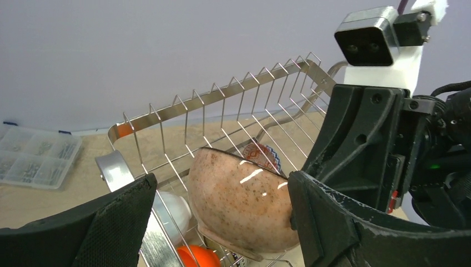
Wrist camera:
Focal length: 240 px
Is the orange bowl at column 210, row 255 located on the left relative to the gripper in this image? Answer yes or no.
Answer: Yes.
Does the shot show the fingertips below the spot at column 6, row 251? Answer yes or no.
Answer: No.
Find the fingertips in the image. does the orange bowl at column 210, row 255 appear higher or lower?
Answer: Lower.
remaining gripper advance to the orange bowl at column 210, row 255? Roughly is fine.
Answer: Approx. 5 centimeters.
